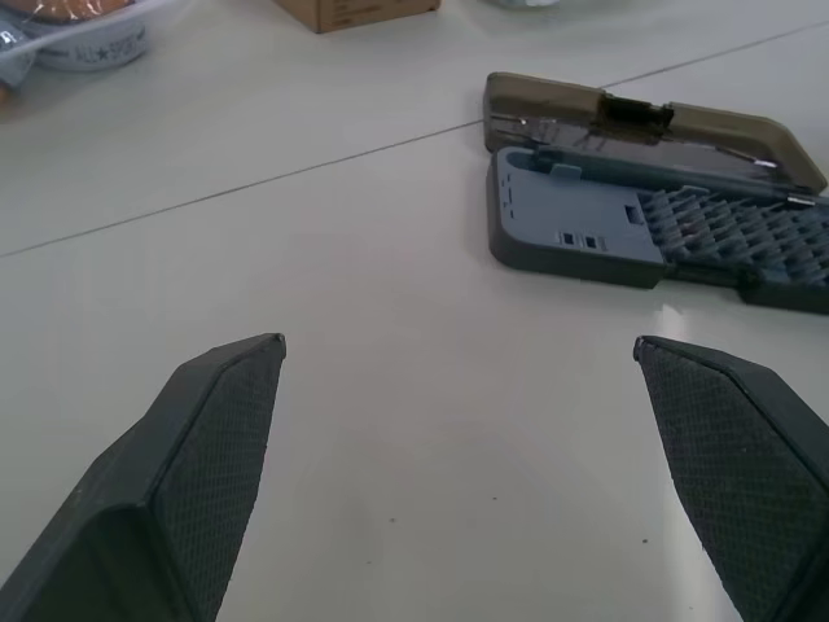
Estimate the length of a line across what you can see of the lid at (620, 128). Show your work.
Physical size ~ 21.1 cm
Opposite edges: (485, 110), (806, 153)
Size in pixels = sqrt((806 - 485)**2 + (153 - 110)**2) = 324 px
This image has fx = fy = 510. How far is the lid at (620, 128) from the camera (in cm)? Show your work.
Distance = focal length * physical size / size in pixels = 510 * 21.1 / 324 = 33.2 cm
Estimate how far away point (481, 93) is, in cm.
34.8
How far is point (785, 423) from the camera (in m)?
0.07
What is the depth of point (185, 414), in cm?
6.6
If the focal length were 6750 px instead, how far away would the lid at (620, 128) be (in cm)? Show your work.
Distance = focal length * physical size / size in pixels = 6750 * 21.1 / 324 = 439.6 cm
